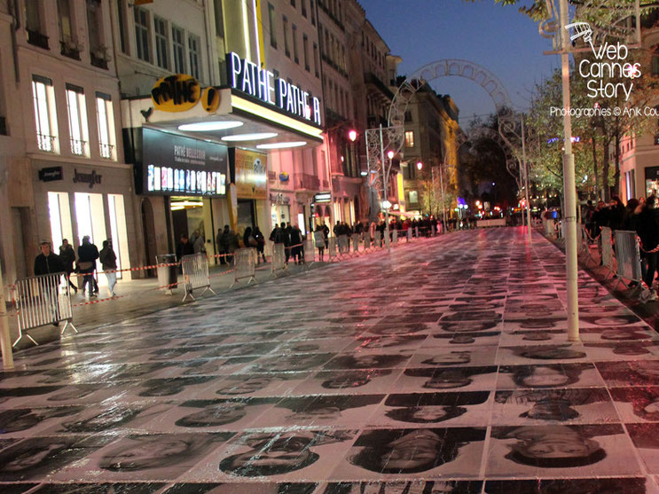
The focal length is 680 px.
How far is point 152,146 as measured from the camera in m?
26.7

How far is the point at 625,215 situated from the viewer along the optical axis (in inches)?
693

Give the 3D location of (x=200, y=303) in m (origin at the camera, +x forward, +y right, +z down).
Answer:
(17.67, -3.34, 1.48)

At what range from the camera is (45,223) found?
21.1 metres

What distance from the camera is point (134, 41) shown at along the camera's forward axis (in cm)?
2681

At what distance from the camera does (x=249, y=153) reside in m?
36.5

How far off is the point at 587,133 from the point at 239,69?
17.1m

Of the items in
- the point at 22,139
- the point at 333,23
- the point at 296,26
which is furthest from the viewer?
the point at 333,23

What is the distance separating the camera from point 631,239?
12573 mm

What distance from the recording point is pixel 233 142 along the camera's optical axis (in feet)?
112

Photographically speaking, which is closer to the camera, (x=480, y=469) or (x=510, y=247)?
(x=480, y=469)

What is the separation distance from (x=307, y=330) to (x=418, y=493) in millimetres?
7166

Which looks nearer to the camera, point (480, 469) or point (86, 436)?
point (480, 469)

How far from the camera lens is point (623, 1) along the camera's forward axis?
40.6 ft

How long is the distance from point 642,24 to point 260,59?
25.3 m

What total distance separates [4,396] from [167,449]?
147 inches

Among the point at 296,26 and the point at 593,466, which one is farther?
the point at 296,26

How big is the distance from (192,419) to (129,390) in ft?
5.91

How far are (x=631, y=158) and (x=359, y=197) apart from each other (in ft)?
78.7

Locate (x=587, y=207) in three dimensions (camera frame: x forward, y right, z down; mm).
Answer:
(32092, 12244, -1894)

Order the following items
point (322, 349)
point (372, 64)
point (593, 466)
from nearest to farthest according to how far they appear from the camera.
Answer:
point (593, 466) < point (322, 349) < point (372, 64)

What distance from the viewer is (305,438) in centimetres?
570

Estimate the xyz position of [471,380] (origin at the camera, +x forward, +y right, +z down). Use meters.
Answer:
(7.16, 1.50, 1.41)
